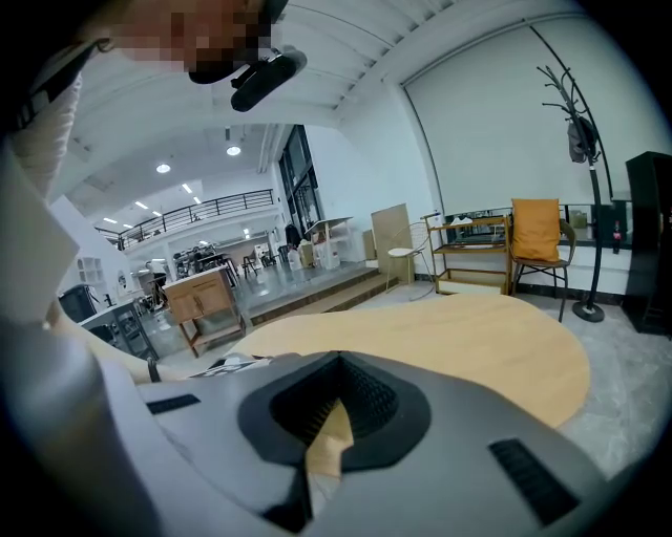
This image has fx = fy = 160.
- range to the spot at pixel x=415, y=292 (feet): 5.4
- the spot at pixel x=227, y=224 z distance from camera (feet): 17.7
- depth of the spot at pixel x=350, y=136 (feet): 6.7
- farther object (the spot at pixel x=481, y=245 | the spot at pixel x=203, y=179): spot at pixel x=203, y=179
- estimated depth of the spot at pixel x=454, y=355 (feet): 0.9
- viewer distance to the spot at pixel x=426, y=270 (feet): 5.9
